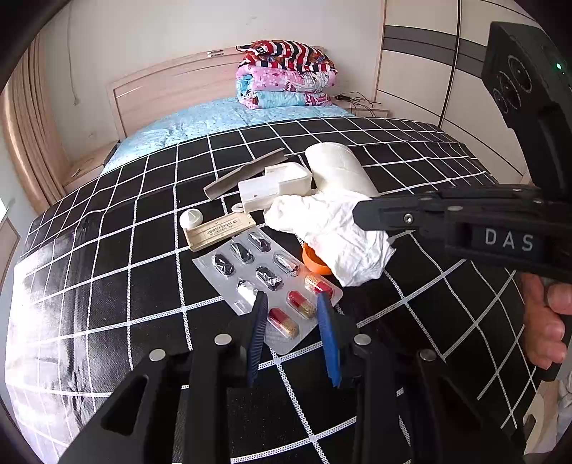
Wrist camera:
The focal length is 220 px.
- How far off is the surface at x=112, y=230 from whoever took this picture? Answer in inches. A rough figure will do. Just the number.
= 7
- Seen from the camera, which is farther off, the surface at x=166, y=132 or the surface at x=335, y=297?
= surface at x=166, y=132
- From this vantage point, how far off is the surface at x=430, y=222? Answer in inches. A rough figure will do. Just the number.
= 3
